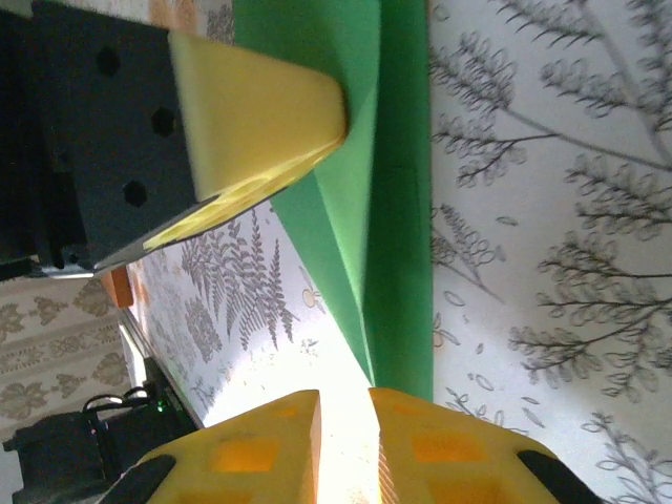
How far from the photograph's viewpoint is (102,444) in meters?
0.390

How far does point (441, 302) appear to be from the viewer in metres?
0.115

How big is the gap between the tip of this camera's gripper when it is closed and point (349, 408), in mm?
79

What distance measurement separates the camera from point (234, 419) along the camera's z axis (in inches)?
2.96

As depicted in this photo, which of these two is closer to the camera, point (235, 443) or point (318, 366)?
point (235, 443)

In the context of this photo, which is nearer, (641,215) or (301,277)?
(641,215)

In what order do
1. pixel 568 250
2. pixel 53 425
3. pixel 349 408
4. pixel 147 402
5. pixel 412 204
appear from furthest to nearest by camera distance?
pixel 147 402 > pixel 53 425 > pixel 349 408 > pixel 412 204 > pixel 568 250

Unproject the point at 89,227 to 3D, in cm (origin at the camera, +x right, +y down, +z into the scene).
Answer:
(-5.8, -0.6, 9.5)

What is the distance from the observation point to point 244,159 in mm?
90

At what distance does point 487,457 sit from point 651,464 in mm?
46

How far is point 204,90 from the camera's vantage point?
0.084 metres

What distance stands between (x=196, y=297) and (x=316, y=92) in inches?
9.31

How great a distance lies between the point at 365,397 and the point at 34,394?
718 millimetres

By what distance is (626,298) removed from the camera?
78 millimetres

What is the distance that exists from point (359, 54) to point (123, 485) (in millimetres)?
99

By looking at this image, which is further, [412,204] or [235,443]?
[412,204]

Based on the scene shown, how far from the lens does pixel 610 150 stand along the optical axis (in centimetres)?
7.5

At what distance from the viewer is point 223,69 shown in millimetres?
86

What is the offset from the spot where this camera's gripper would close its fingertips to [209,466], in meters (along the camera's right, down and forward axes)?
(-0.021, -0.003, -0.032)

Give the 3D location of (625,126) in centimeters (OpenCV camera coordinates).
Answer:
(5.1, -2.2, 7.2)

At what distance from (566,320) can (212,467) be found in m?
0.076

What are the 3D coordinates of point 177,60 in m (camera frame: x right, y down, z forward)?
(-0.033, -0.039, 0.083)

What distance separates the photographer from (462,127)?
98 millimetres

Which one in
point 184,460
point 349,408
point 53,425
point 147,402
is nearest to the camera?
point 184,460

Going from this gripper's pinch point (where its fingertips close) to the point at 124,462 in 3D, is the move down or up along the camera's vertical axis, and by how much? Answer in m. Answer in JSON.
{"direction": "down", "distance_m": 0.167}

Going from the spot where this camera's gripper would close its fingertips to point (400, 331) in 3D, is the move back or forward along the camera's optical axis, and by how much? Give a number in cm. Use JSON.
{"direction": "forward", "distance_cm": 3.0}

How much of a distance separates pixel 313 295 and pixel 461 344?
0.072 metres
